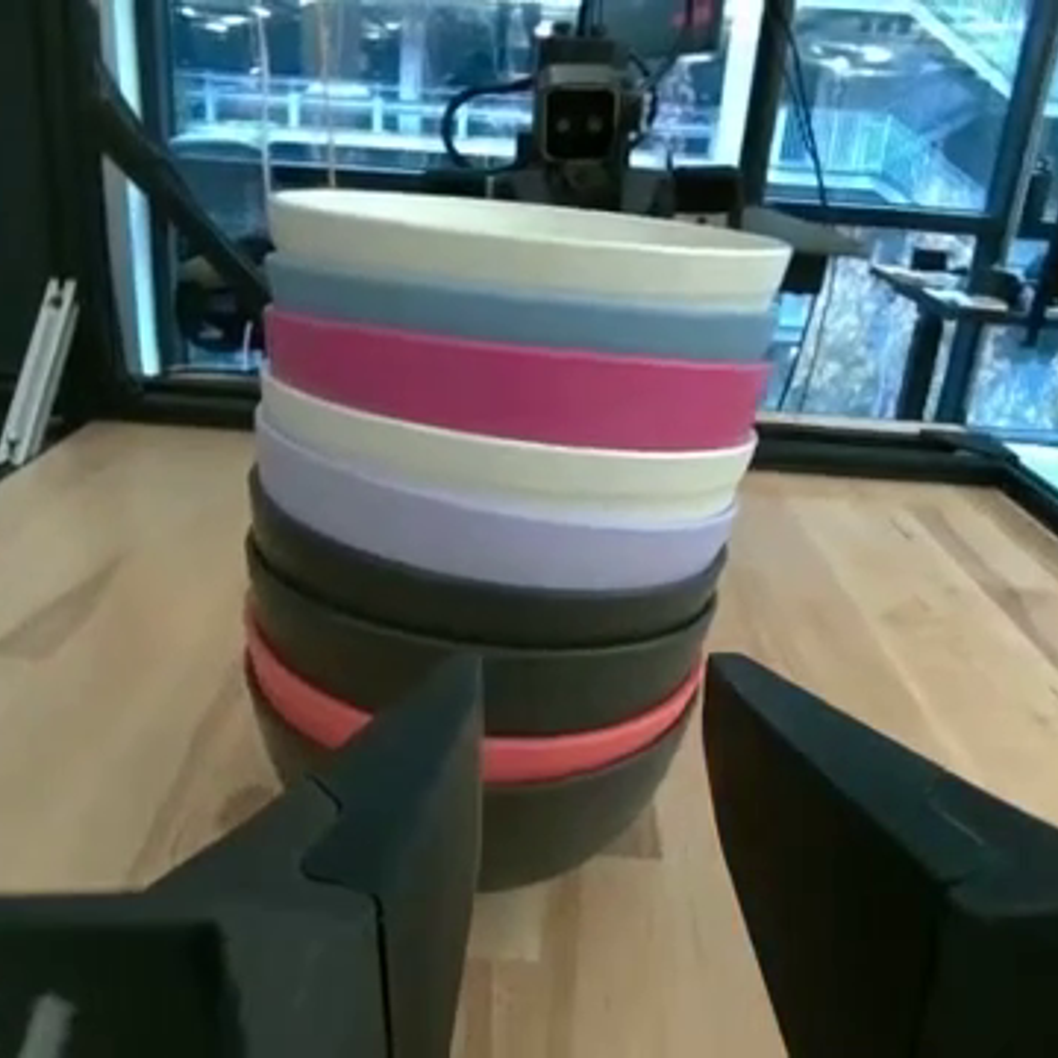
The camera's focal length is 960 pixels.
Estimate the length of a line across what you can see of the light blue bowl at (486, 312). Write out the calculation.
Physical span ≈ 12.6 cm
Edges: (272, 284), (768, 341)
Span in the image = √((768 - 272)² + (341 - 284)²) = 499 px
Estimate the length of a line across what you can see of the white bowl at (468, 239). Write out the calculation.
Physical span ≈ 12.7 cm
Edges: (272, 218), (784, 274)
Span in the image = √((784 - 272)² + (274 - 218)²) = 515 px
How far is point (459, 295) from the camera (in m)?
0.211
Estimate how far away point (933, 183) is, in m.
3.538
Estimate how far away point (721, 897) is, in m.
0.327
